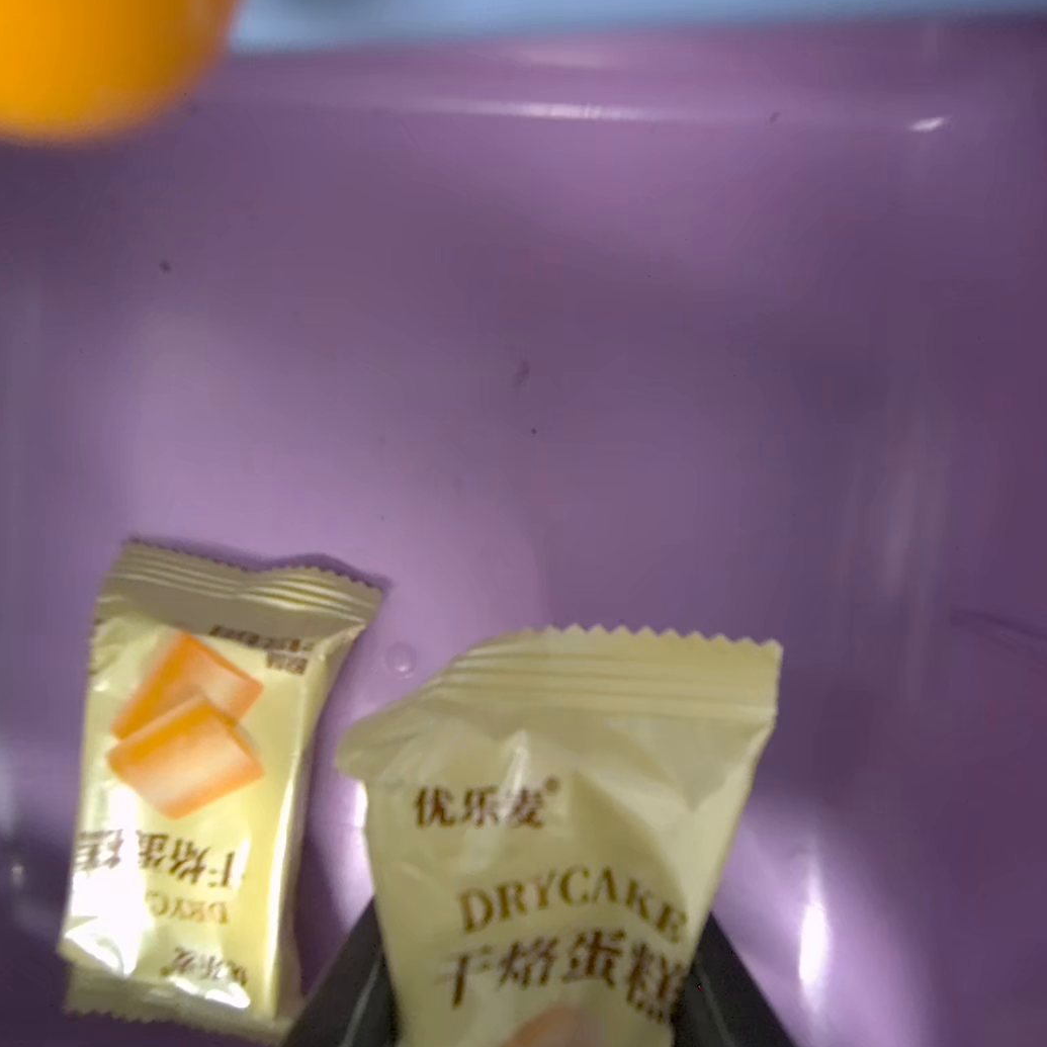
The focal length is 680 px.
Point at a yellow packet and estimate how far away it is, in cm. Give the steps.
Pixel: (219, 644)
Edges: (180, 1020), (243, 570)
Span in the image = √((243 − 180)² + (1020 − 570)²) = 454 px
Physical span ≈ 9.7 cm
Distance from the camera = focal length × physical span ÷ span in the image = 680 × 9.7 ÷ 454 = 14.5 cm
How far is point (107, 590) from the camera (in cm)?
14.6
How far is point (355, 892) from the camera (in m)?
0.157
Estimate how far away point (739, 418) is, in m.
0.135
